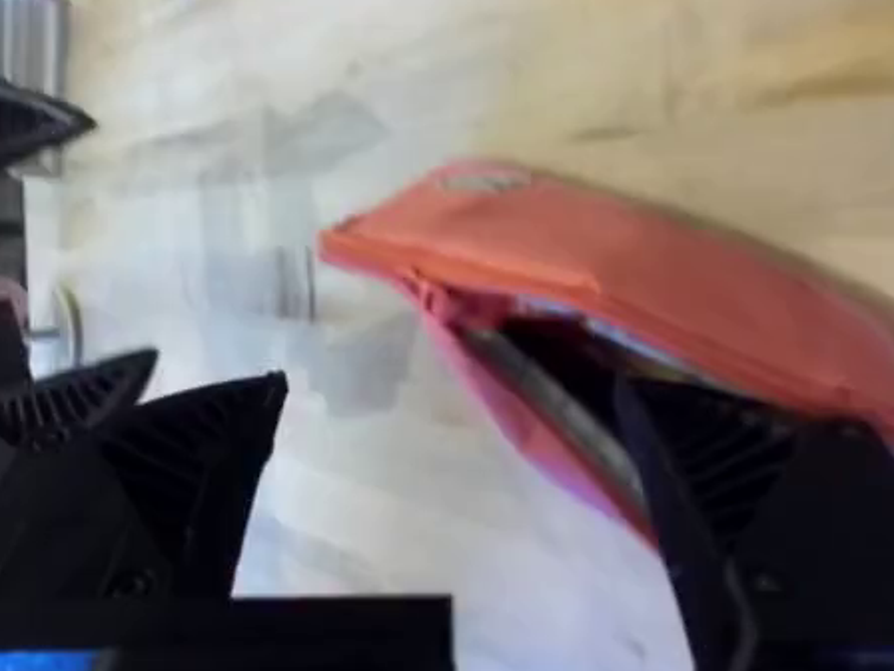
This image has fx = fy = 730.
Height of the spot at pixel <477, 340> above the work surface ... 0.081 meters
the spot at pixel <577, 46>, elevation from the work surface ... 0.000 meters
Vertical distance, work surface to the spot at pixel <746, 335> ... 0.084 meters
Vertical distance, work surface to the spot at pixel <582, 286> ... 0.096 meters
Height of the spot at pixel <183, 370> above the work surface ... 0.000 meters
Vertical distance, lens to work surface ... 0.268 meters
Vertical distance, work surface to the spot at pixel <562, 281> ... 0.096 meters
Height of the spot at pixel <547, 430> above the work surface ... 0.080 meters
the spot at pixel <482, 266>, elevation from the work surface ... 0.094 meters
